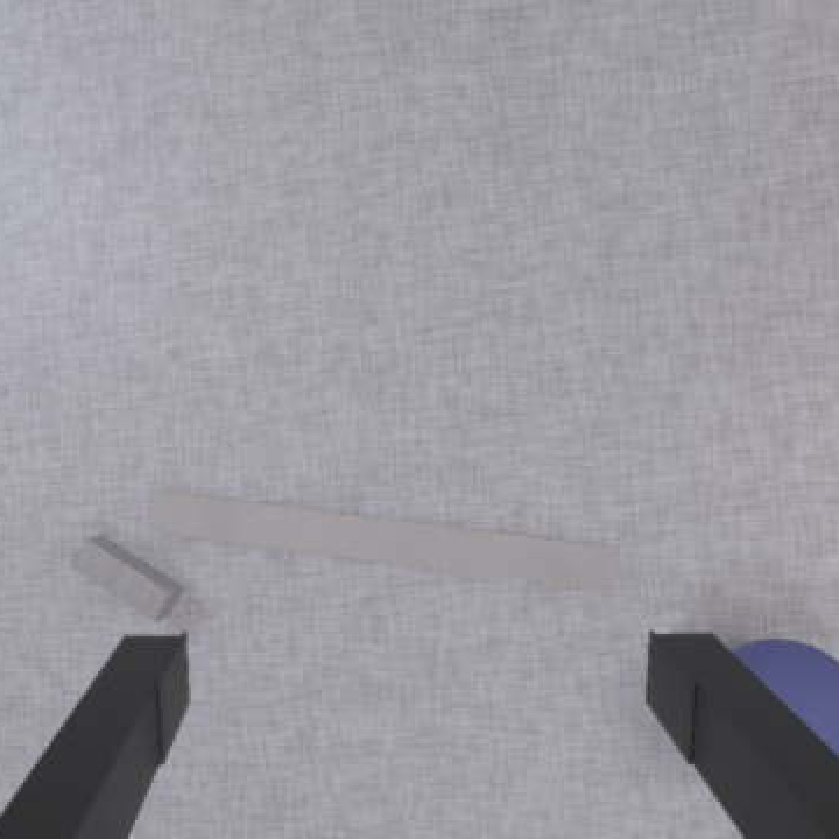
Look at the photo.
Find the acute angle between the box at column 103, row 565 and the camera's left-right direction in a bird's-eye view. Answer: 30°.
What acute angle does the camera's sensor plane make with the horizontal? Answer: 4°.
